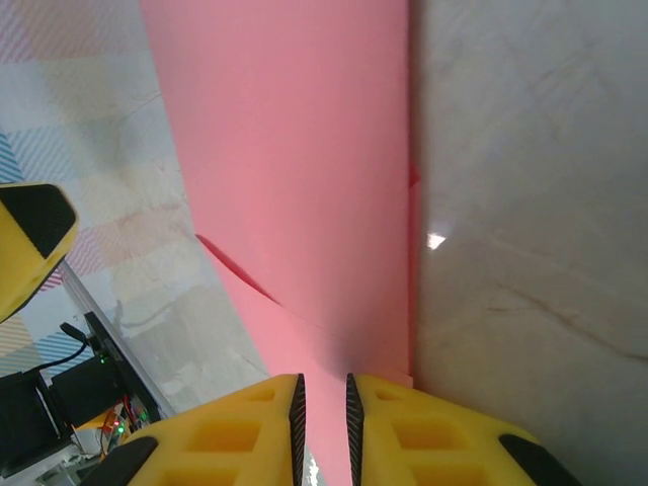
In terms of distance to the camera, which is greater: the spot at column 386, row 383 or the spot at column 228, row 322?
I'd go with the spot at column 228, row 322.
Find the depth of the spot at column 417, row 290.
Its depth is about 0.075 m.
How far does the spot at column 419, row 186 lie from the point of view of this shot?
0.066 m or so.
How far from the camera would you say the spot at column 480, row 417 is?
The spot at column 480, row 417 sits about 0.068 m away.
Can you tell how far the spot at column 399, row 328 is from the camera?
Its depth is about 0.081 m.
